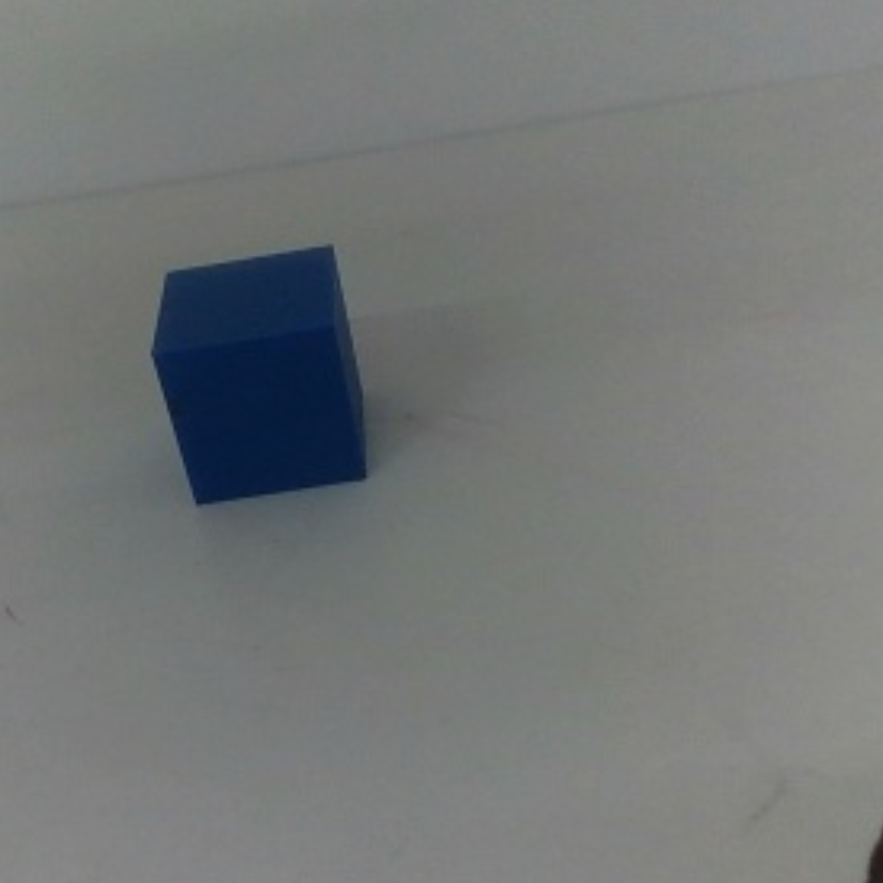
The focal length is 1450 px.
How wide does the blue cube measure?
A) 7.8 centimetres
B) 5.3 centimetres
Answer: B) 5.3 centimetres
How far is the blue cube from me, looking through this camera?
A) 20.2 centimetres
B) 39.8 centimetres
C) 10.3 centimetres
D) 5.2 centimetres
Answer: B) 39.8 centimetres
